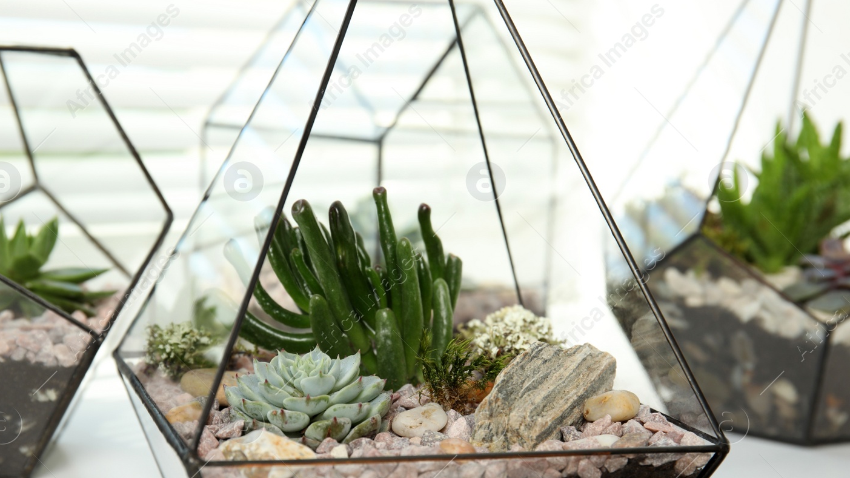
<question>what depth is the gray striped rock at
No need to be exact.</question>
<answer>about 38cm</answer>
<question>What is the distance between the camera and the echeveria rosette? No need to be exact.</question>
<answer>about 35cm</answer>
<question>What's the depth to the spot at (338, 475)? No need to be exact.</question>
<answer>about 33cm</answer>
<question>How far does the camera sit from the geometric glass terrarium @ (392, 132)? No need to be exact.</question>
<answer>about 55cm</answer>
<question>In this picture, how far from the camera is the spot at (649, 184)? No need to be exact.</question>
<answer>about 55cm</answer>
